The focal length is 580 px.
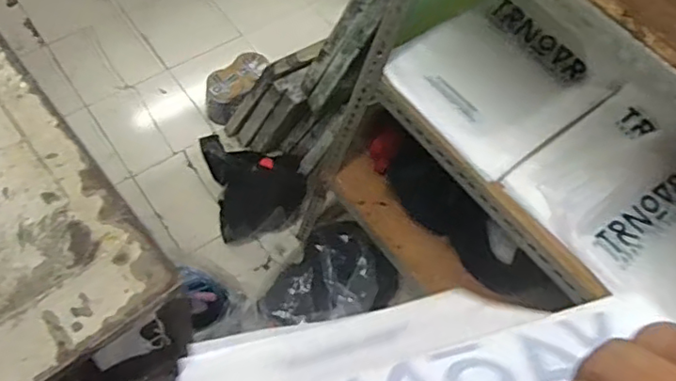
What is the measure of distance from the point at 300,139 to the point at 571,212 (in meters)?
0.843

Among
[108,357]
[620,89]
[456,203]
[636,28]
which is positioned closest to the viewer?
[636,28]

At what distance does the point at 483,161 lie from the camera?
3.102ft

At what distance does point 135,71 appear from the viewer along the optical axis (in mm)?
1829

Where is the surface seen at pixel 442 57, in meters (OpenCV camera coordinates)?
(0.171, -0.229, 1.032)

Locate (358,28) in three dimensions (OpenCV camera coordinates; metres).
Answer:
(0.032, -0.294, 1.063)

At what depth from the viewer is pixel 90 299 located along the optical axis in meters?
0.686

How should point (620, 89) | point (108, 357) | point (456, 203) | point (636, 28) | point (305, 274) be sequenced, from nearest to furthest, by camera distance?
point (636, 28) → point (108, 357) → point (620, 89) → point (456, 203) → point (305, 274)

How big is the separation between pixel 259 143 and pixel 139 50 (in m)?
0.603

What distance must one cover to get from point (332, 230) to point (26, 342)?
95.6 centimetres

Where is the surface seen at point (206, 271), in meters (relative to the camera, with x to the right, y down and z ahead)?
(-0.328, 0.198, 1.403)

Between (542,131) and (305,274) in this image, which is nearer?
(542,131)

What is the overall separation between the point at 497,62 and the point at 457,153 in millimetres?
214

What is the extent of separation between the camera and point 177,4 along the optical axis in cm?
201.4

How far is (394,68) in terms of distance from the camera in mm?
990

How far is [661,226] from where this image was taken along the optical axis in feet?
3.091

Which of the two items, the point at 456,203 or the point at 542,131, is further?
the point at 456,203

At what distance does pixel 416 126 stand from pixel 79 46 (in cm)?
131.8

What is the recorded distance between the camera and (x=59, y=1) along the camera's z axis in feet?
6.160

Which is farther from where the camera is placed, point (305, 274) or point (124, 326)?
point (305, 274)

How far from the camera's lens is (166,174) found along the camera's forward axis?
1.687 metres

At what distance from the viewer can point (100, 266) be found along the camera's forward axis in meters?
0.712

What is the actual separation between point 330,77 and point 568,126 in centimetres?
44.8
